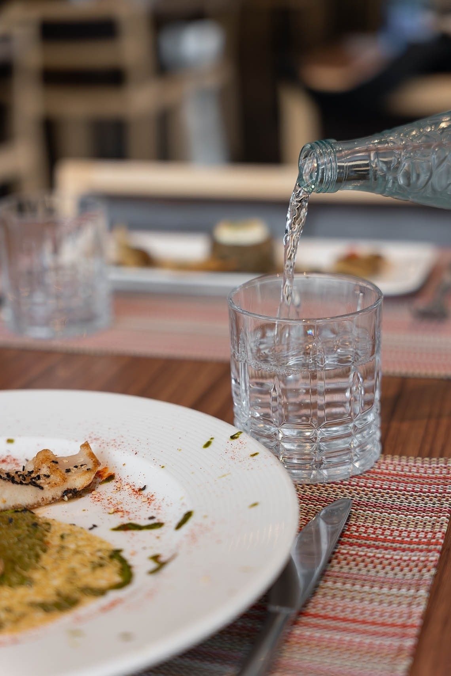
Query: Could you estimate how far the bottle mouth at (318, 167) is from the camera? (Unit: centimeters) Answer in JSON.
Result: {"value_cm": 67.7}
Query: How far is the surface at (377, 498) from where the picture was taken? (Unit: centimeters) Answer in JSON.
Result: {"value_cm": 64.3}
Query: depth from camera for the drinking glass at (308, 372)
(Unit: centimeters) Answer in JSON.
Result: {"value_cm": 65.1}
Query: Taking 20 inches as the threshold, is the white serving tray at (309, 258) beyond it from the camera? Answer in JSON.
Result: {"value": true}
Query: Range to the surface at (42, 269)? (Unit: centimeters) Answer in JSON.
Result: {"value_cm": 93.1}
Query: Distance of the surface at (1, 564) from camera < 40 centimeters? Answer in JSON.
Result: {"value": false}
